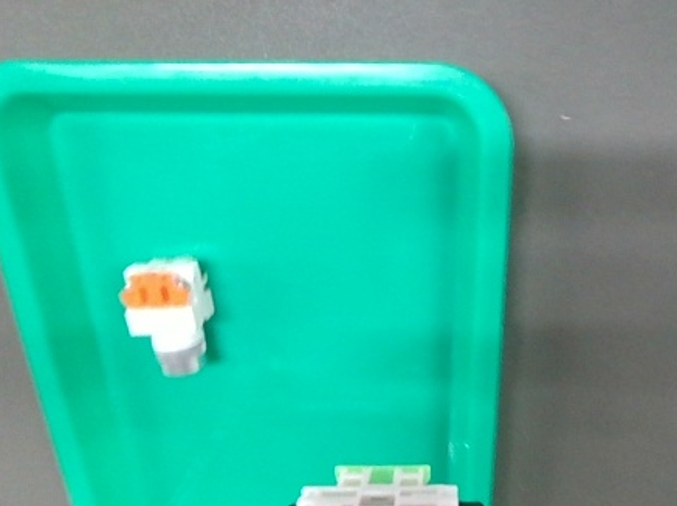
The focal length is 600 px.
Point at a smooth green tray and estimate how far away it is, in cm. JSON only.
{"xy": [333, 194], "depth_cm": 31.8}
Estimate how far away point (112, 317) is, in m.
0.355
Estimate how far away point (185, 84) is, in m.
0.276
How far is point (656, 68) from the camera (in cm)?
28.5
